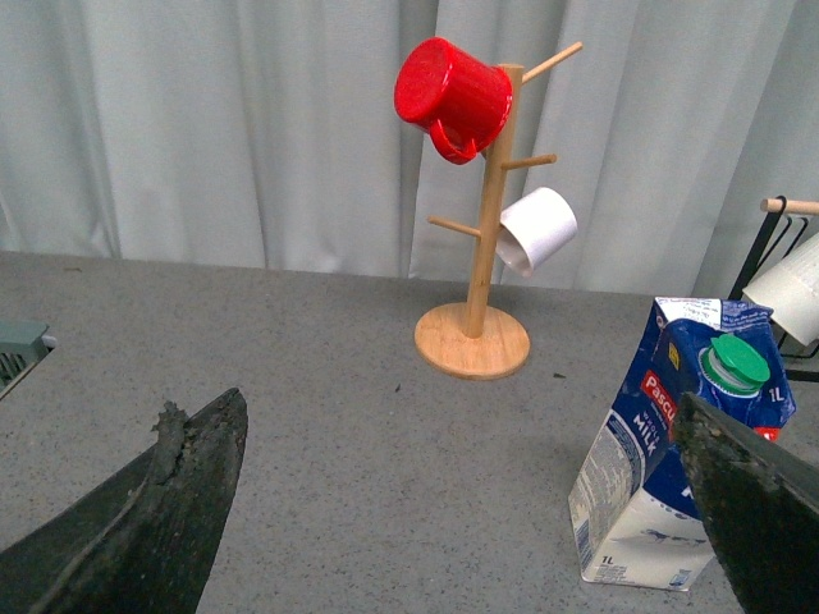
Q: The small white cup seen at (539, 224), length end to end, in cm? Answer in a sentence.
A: End to end, the small white cup seen at (539, 224) spans about 9.5 cm.
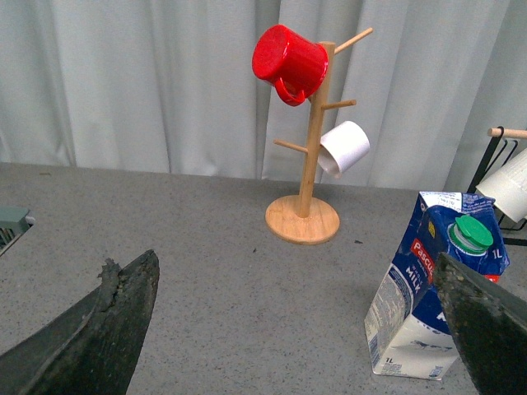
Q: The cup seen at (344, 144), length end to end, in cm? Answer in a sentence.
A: End to end, the cup seen at (344, 144) spans about 8.8 cm.
